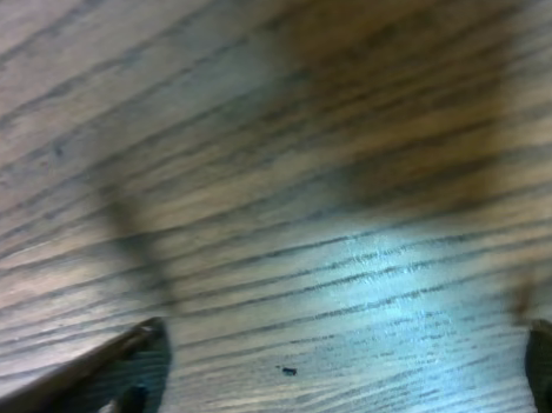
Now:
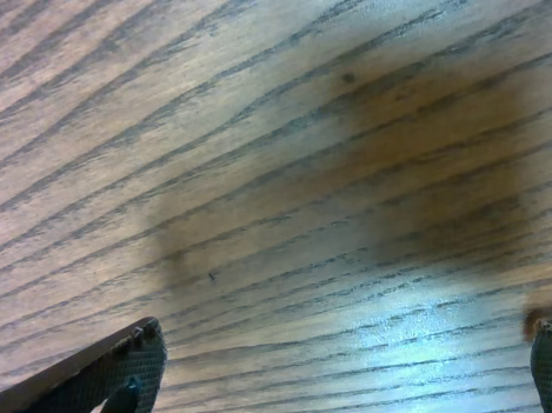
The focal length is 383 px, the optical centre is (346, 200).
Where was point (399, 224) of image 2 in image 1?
[282, 57]
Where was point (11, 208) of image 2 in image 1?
out of view
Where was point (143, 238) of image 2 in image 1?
out of view
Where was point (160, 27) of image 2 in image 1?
out of view
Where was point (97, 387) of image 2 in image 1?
on the gripper
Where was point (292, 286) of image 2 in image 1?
[161, 154]
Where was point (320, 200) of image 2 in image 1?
[175, 28]
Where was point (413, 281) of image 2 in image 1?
[309, 137]
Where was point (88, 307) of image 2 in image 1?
out of view
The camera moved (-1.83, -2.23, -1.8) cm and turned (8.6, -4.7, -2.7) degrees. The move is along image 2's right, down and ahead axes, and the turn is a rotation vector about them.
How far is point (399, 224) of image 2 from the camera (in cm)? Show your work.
Same point in image 1: (282, 57)
Lens distortion: small
With the camera's turn undone = (282, 57) rotated by (-8.6, 4.7, 2.7) degrees = (321, 119)
Disparity in y = 119 - 224 = -105 px
Pixels from centre = 119 - 200 = -81 px
Depth = (focal length * move down - pixels from centre * move ahead) / disparity = (383 * (-2.23) - (-81) * (-1.8)) / (-105) = (-854.09 - 145.8) / (-105) = -999.89 / (-105) = 9.5 cm
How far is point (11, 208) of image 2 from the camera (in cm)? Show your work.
Same point in image 1: out of view, so can't triangulate
Estimated depth ~ 10.8 cm
